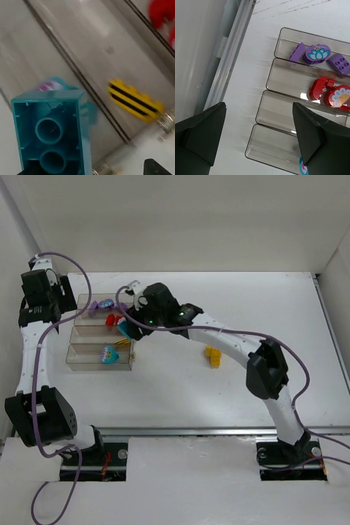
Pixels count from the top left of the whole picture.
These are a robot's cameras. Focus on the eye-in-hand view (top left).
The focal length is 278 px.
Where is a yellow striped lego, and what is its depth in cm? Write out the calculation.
Pixel: (135, 100)
Opposite edges: (127, 111), (139, 91)
Size in pixels = sqrt((139 - 127)**2 + (111 - 91)**2) = 23 px
Physical size ~ 2.3 cm
Distance = focal length * physical size / size in pixels = 278 * 2.3 / 23 = 27.8 cm
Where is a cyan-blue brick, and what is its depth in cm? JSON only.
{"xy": [54, 155], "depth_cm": 13.8}
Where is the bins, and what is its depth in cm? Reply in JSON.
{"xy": [6, 37], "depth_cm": 36.2}
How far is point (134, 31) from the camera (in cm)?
31.7
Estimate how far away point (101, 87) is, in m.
0.32
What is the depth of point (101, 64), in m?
0.32
